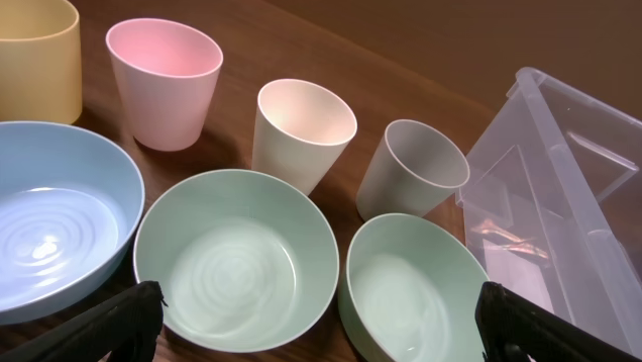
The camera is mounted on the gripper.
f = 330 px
Given the spot at (182,292) and the spot at (118,330), return the one closer to the camera. -> the spot at (118,330)
I need to know which is nearer the camera, the spot at (175,122) or the spot at (137,249). -> the spot at (137,249)
Of the two, the spot at (313,41) and the spot at (59,163), which one is farther back? -> the spot at (313,41)
